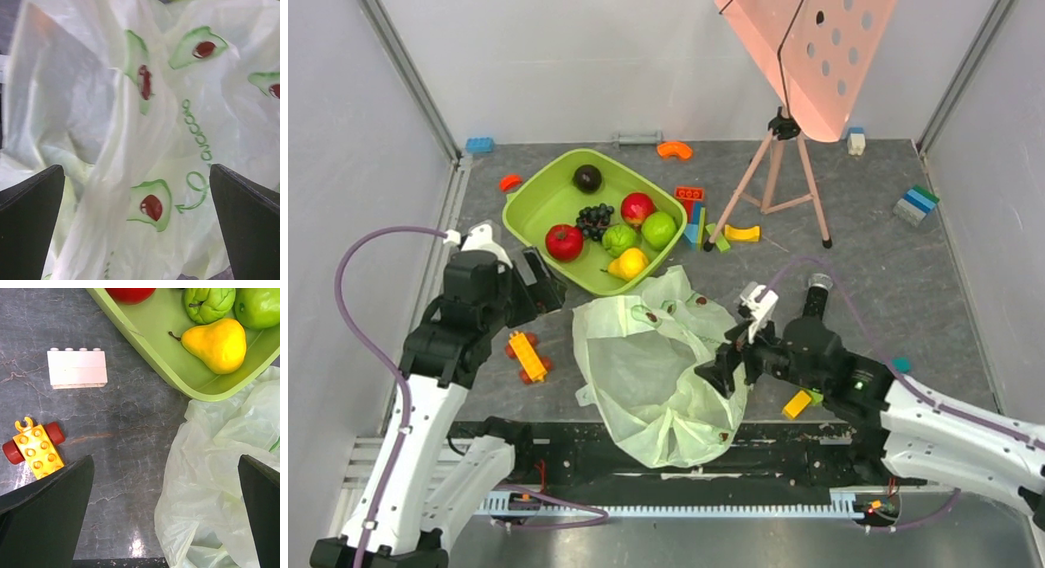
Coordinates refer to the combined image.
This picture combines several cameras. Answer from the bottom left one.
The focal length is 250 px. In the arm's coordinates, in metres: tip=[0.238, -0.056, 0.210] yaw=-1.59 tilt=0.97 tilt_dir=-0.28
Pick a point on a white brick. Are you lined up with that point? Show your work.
White brick: pixel (76, 367)
Spot straight below the gripper: (113, 448)
Gap right in the picture ≈ -0.049 m
Gap up in the picture ≈ 0.094 m
Picture right, in the arm's axes = (cos(yaw), sin(yaw)) = (cos(-1.59), sin(-1.59)) = (-0.019, -1.000)
Picture up, in the arm's axes = (-sin(yaw), cos(yaw)) = (1.000, -0.019)
Move = gap right × picture right + gap up × picture up = -0.049 × (-0.019, -1.000) + 0.094 × (1.000, -0.019) = (0.095, 0.047) m
Target = tip + move = (0.238, -0.056) + (0.095, 0.047) = (0.333, -0.009) m
Distance to move = √(0.095² + 0.047²) = 0.106 m
Lined up (within 0.02 m)? 0.106 ≥ 0.02, so no
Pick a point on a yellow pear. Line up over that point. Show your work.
Yellow pear: pixel (215, 343)
Spot straight below the gripper: (113, 448)
Gap right in the picture ≈ 0.120 m
Gap up in the picture ≈ 0.137 m
Picture right, in the arm's axes = (cos(yaw), sin(yaw)) = (cos(-1.59), sin(-1.59)) = (-0.019, -1.000)
Picture up, in the arm's axes = (-sin(yaw), cos(yaw)) = (1.000, -0.019)
Move = gap right × picture right + gap up × picture up = 0.120 × (-0.019, -1.000) + 0.137 × (1.000, -0.019) = (0.135, -0.123) m
Target = tip + move = (0.238, -0.056) + (0.135, -0.123) = (0.373, -0.179) m
Distance to move = √(0.135² + (-0.123)²) = 0.183 m
Lined up before moving (within 0.02 m)? 0.183 ≥ 0.02, so no
